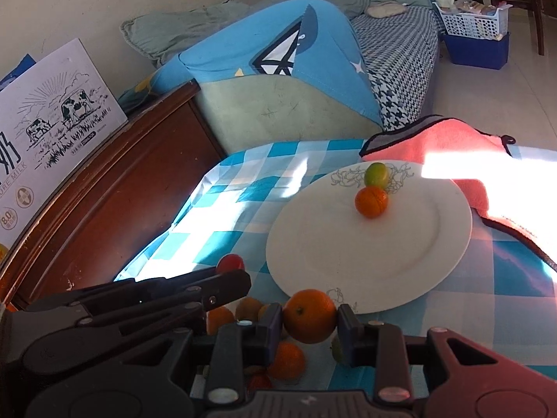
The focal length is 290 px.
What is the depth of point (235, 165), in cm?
52.0
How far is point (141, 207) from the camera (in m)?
0.41
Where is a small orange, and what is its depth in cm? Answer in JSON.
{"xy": [371, 199], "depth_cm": 27.6}
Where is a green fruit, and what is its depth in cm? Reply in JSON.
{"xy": [377, 174], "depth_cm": 30.1}
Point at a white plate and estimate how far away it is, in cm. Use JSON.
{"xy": [377, 264], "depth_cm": 24.9}
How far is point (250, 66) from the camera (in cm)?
39.2
